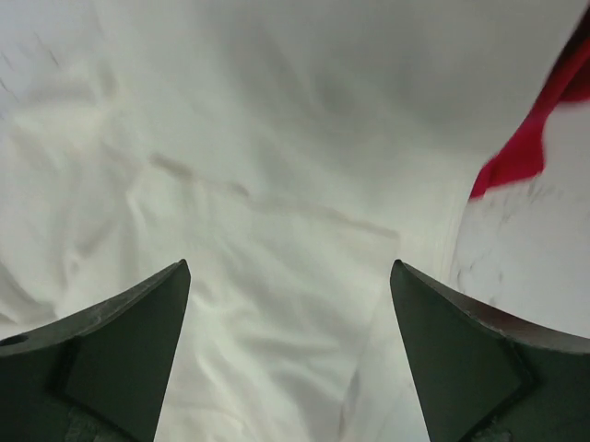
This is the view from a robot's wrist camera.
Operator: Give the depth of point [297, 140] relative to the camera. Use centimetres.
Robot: 26.2 cm
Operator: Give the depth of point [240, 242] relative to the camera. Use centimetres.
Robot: 28.2 cm
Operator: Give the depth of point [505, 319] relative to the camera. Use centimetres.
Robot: 8.7 cm
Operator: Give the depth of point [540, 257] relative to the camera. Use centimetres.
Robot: 24.8 cm
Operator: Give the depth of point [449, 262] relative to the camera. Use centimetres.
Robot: 25.9 cm
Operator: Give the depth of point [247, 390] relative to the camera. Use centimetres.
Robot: 30.2 cm
